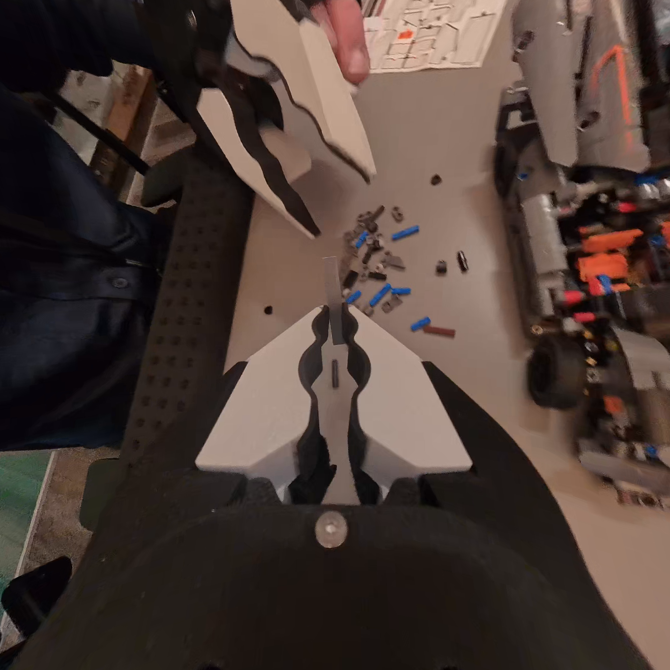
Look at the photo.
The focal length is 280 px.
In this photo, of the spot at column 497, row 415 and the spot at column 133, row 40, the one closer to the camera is the spot at column 497, row 415.
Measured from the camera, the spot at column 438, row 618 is 0.040 metres away.
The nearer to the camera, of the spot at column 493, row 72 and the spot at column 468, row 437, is the spot at column 468, row 437.
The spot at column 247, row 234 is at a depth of 0.320 metres.
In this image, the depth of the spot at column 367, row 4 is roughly 0.338 metres.
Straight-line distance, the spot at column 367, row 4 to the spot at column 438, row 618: 0.531 metres.
